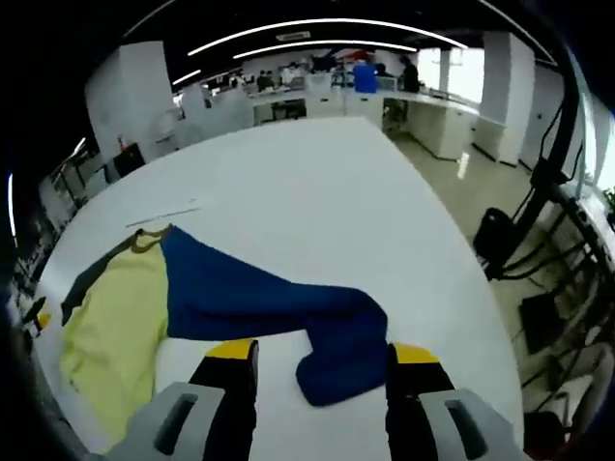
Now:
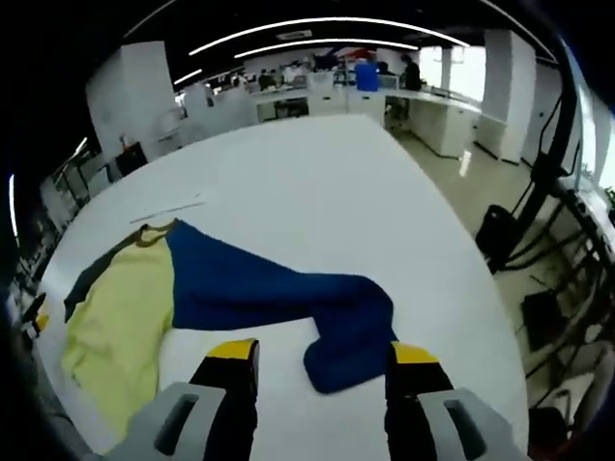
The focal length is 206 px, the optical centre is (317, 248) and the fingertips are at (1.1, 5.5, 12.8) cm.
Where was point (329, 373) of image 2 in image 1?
[322, 386]
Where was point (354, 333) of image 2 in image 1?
[347, 347]
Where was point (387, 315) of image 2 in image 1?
[380, 328]
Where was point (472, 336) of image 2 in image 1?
[468, 345]
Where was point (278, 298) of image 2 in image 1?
[272, 309]
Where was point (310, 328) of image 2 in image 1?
[303, 340]
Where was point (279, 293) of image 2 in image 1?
[273, 304]
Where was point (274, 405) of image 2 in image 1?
[270, 415]
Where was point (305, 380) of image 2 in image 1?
[298, 393]
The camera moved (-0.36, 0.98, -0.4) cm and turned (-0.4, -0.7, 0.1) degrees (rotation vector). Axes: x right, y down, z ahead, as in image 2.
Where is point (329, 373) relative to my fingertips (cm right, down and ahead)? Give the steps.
Same point in image 1: (322, 386)
Lens distortion: too large to triangulate
Estimated depth ≈ 15.2 cm
Right of the camera ≈ 1.0 cm
Down from the camera ≈ 10.6 cm
Offset = (right, down, depth) - fingertips = (1.0, 10.6, 15.2) - (1.1, 5.5, 12.8) = (-0.1, 5.1, 2.4) cm
Would the fingertips close on that exact spot? no
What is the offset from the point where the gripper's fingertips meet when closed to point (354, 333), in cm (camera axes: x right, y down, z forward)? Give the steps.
Same point in image 1: (347, 347)
Lens distortion: too large to triangulate
Estimated depth ≈ 17.1 cm
Right of the camera ≈ 3.3 cm
Down from the camera ≈ 7.6 cm
Offset = (right, down, depth) - fingertips = (3.3, 7.6, 17.1) - (1.1, 5.5, 12.8) = (2.2, 2.1, 4.3) cm
Would the fingertips close on that exact spot? no
